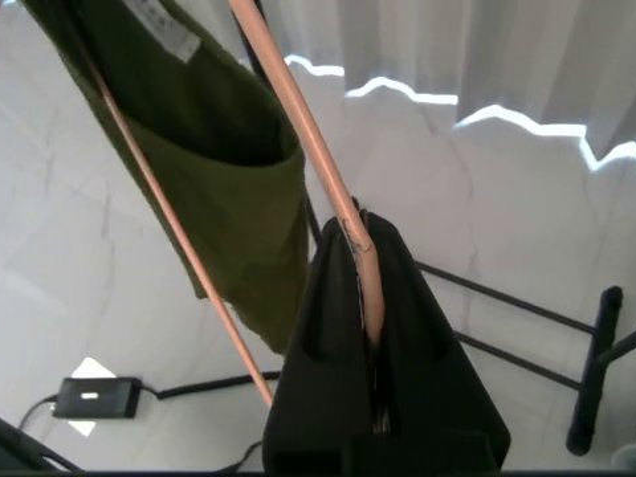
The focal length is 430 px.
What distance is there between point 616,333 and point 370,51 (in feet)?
3.62

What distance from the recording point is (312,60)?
64.52 inches

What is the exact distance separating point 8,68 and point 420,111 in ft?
6.27

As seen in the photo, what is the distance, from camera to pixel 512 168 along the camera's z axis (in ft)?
4.23

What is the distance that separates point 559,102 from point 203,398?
1.28 meters

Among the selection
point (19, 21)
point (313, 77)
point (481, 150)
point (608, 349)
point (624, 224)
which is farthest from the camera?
point (19, 21)

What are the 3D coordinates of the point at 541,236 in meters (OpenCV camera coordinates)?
(0.610, -0.005, 1.167)

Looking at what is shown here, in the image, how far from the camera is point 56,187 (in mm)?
1550

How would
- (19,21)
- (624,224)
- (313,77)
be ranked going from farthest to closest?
(19,21) → (313,77) → (624,224)

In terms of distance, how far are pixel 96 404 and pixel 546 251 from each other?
1220mm

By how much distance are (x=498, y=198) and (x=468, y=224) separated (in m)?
0.13

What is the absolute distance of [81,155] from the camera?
1617 millimetres

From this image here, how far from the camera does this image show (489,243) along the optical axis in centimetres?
118.5

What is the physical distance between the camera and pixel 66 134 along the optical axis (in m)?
1.69

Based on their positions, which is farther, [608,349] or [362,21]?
[362,21]

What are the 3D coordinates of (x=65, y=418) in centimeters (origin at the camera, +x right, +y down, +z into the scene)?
(-62.8, 44.7, 106.6)

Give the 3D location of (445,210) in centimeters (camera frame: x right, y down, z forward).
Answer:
(37.5, -8.3, 126.0)

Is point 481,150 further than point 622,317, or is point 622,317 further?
point 481,150

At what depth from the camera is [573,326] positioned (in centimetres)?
102.2

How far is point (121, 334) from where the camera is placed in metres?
1.20

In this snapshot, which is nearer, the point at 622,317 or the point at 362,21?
the point at 622,317

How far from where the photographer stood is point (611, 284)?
1.07m

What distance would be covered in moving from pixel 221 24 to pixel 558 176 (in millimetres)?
1302
